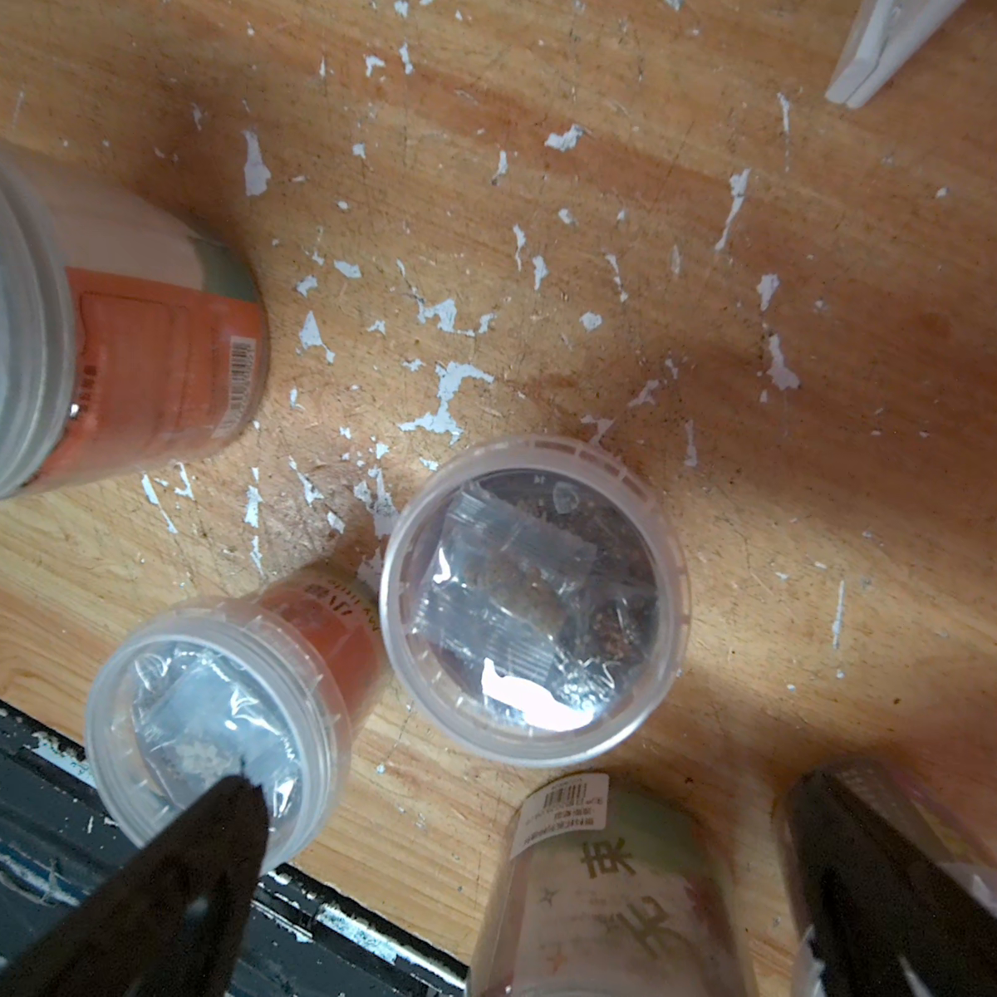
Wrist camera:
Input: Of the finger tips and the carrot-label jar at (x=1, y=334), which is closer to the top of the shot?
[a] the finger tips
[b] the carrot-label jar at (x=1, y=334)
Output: [b] the carrot-label jar at (x=1, y=334)
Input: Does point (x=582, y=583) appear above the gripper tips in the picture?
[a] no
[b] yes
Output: [b] yes
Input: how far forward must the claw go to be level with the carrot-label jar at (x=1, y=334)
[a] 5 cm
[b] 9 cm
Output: [a] 5 cm
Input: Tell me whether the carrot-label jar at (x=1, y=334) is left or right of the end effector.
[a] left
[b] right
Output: [a] left
